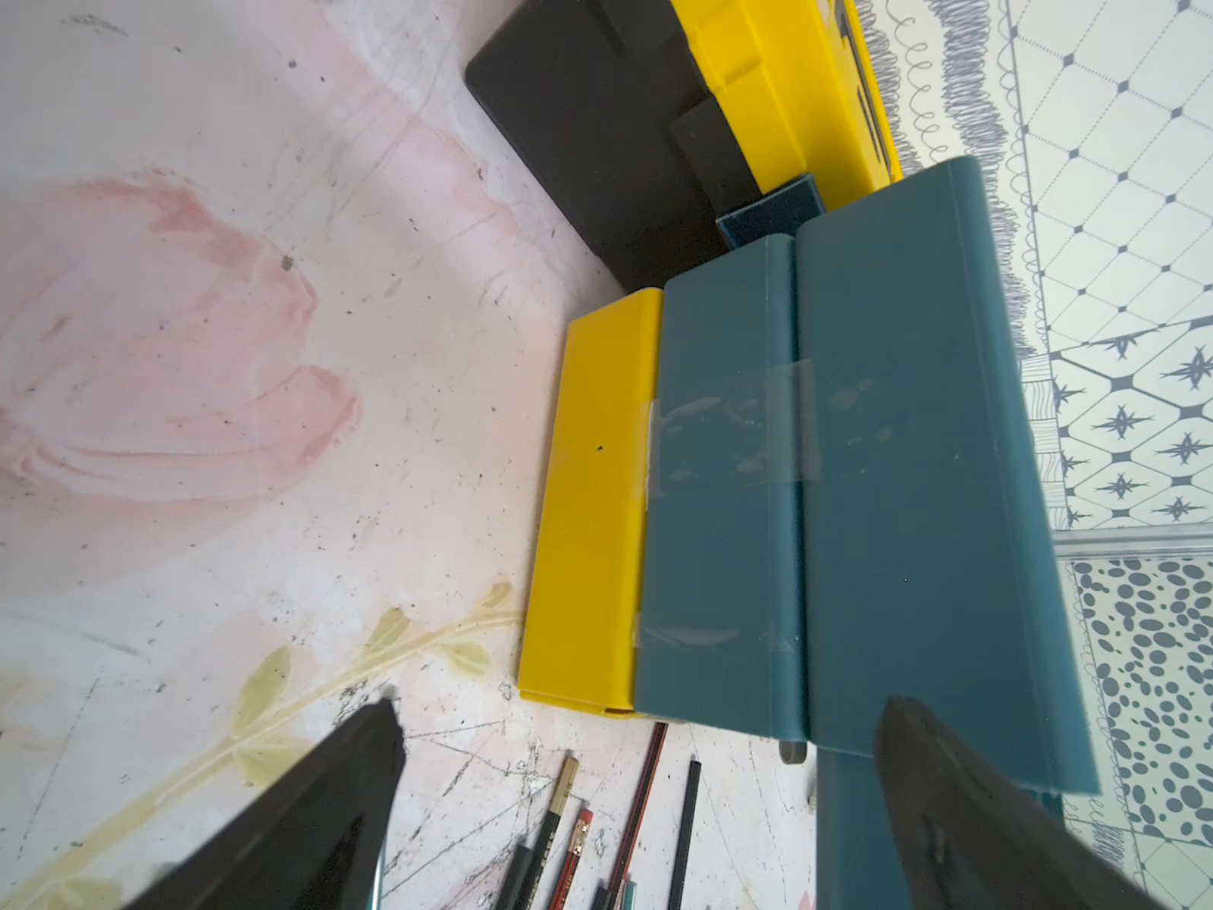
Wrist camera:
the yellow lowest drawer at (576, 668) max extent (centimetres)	20.1
